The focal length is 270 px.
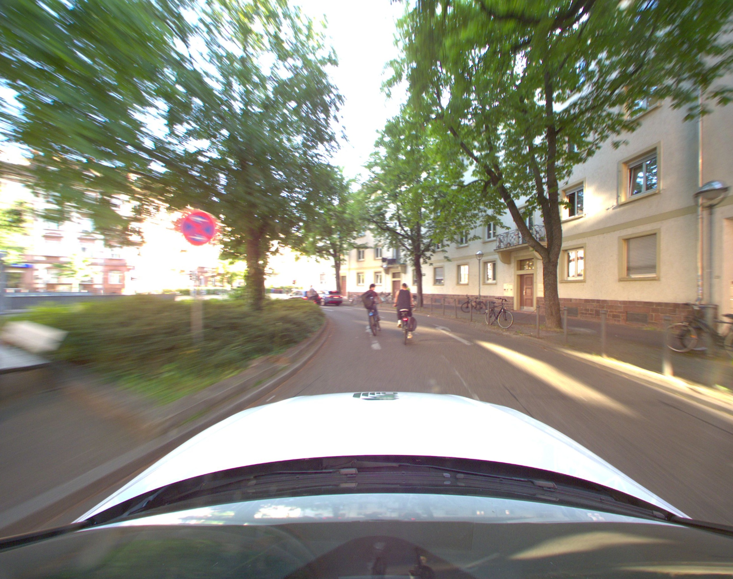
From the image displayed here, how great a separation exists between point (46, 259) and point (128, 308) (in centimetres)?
5004

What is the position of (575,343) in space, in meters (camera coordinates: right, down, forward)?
(5.59, 1.50, 7.54)

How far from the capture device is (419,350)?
688 cm

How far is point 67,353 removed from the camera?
4.22m

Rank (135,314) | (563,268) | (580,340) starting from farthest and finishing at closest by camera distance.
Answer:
(563,268), (580,340), (135,314)

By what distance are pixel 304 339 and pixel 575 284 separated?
13.1m

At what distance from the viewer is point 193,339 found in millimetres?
4446

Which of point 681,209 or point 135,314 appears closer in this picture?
point 135,314

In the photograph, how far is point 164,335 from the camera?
4.45m

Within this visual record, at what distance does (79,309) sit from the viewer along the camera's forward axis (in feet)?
19.5

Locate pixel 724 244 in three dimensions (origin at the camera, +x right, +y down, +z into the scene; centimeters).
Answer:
(1012, -121, 787)

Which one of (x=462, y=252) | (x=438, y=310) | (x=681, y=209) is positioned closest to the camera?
(x=681, y=209)

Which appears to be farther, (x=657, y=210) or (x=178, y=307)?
(x=657, y=210)

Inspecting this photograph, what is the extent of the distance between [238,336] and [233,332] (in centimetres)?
13

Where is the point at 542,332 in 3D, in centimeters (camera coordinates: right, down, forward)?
(590, 151, 949)

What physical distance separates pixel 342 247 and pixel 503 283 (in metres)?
19.0

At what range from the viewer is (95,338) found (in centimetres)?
458

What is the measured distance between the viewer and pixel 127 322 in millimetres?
4931

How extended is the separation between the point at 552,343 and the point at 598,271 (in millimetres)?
6936

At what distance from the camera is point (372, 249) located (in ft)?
108

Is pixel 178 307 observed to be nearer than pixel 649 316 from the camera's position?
Yes

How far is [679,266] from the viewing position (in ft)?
29.4

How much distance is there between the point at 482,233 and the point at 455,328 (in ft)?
38.8
